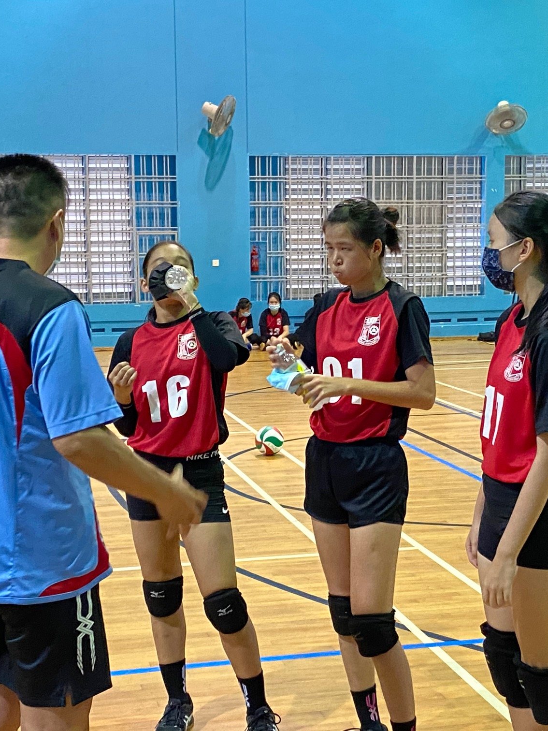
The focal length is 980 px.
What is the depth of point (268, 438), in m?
9.30
